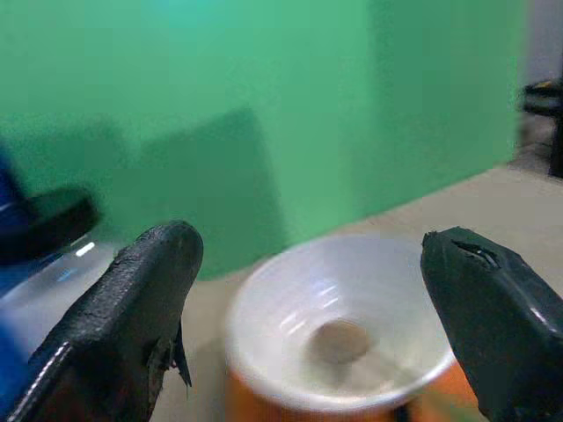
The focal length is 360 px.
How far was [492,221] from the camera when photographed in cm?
41.1

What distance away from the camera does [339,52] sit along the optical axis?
0.38m

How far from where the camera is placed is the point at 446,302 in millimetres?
88

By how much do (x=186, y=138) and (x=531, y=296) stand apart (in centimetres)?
33.3

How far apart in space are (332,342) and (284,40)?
28.4cm

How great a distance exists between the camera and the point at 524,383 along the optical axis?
63mm

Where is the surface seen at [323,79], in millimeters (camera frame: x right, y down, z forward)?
(41, -140, 382)

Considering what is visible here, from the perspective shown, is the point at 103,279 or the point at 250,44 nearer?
the point at 103,279

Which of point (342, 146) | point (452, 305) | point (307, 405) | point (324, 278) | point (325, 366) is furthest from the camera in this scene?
point (342, 146)

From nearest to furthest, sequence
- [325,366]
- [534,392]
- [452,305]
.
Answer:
[534,392], [452,305], [325,366]

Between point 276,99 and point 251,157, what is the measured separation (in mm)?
66

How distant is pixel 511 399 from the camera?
6.6 cm

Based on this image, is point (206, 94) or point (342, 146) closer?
point (206, 94)

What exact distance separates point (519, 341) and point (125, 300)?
71 millimetres

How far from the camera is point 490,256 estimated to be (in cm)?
7.7

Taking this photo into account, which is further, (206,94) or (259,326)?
(206,94)

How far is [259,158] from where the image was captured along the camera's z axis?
1.267 feet

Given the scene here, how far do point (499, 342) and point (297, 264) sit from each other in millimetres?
239

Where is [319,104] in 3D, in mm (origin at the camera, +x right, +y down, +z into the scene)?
(38, -116, 390)

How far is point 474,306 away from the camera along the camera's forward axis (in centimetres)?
7.7

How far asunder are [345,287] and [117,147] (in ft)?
0.80

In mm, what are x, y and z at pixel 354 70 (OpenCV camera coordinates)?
(76, -153, 391)

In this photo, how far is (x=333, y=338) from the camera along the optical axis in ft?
0.92
